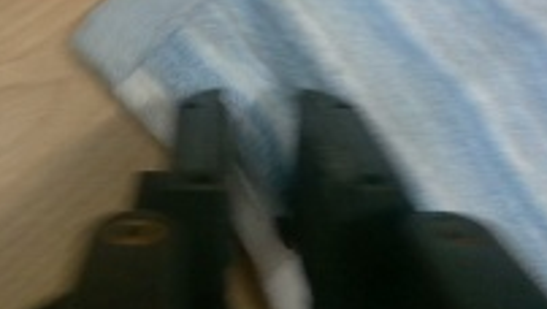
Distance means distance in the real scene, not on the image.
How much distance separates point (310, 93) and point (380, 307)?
3.6cm

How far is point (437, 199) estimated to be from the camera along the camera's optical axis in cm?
9.9

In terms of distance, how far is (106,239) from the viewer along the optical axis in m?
0.071

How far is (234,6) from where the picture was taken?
0.322ft

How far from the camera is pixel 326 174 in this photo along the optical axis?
83 millimetres

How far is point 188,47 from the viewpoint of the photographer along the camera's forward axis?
0.315 ft

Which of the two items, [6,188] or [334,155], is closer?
[334,155]

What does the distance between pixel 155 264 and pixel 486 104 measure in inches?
2.59

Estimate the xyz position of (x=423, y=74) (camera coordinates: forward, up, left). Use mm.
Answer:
(100, 13, -25)

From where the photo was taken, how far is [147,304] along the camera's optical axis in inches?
2.42

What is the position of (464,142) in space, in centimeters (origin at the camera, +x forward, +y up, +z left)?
(10.0, 0.2, -3.1)

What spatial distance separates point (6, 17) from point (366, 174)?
0.251 ft

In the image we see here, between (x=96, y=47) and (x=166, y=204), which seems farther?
(x=96, y=47)

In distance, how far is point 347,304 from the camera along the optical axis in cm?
8.1

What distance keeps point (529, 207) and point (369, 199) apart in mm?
35

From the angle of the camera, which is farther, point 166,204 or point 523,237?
point 523,237

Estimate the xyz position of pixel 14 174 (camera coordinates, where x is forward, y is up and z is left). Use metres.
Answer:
(0.108, -0.004, 0.049)

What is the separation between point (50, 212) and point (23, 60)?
30 mm

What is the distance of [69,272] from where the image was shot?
0.352ft

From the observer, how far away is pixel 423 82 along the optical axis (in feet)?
0.329
